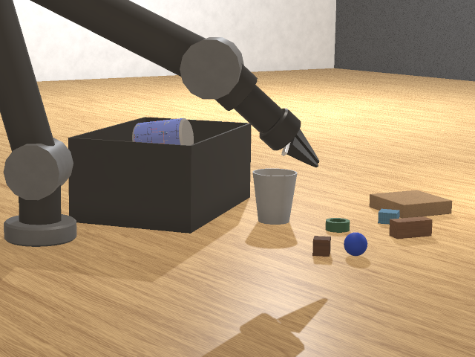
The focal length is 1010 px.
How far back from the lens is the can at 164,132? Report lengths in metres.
2.04

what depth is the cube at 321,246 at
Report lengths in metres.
1.78

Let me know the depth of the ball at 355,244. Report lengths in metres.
1.77

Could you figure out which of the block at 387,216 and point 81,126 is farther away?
point 81,126

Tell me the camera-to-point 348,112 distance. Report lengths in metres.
4.00

